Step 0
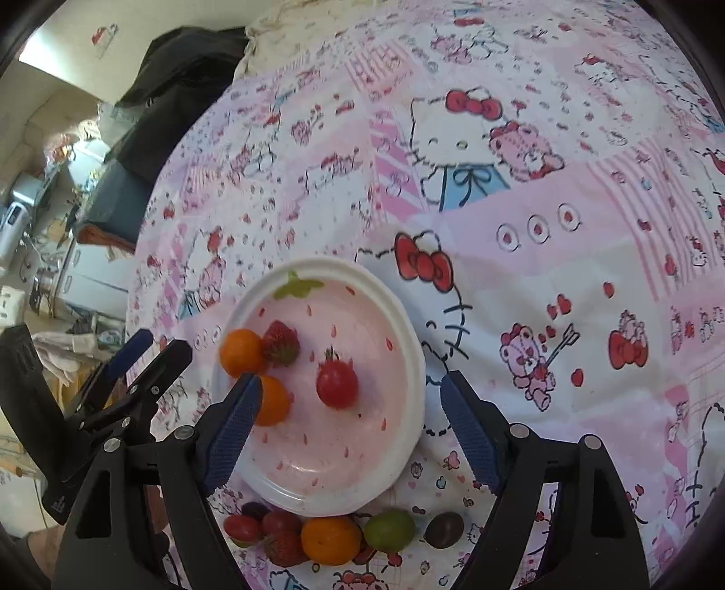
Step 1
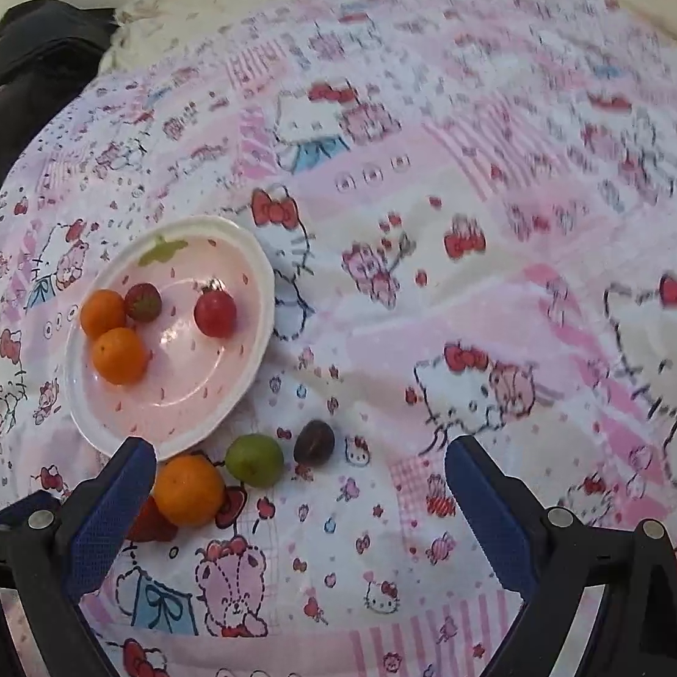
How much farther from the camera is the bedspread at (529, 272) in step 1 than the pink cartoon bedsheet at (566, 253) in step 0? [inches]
2.5 inches
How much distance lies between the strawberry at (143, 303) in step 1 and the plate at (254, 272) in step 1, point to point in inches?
about 3.8 inches
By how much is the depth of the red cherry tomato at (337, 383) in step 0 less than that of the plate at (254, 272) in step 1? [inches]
3.2 inches
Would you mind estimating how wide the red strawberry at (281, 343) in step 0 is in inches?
about 1.2 inches
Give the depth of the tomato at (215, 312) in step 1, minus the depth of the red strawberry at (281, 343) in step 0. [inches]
1.7 inches
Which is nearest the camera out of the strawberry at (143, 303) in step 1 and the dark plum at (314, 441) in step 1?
the dark plum
